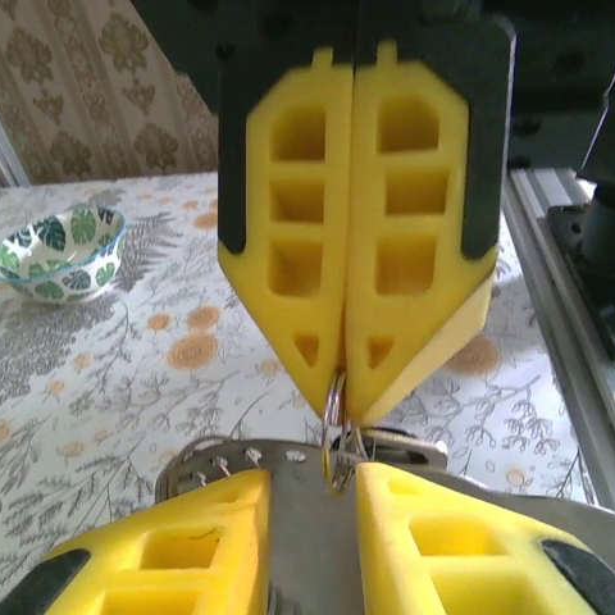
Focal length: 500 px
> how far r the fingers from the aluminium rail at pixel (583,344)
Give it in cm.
Approximately 30.7 centimeters.
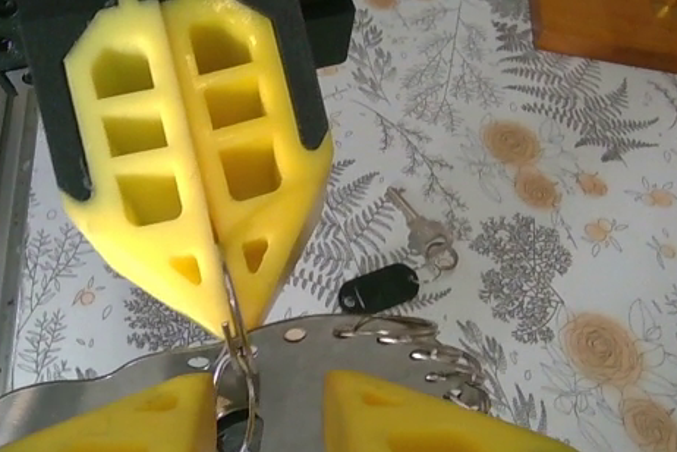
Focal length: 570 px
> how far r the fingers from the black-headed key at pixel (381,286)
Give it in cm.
Approximately 23.4 centimeters.
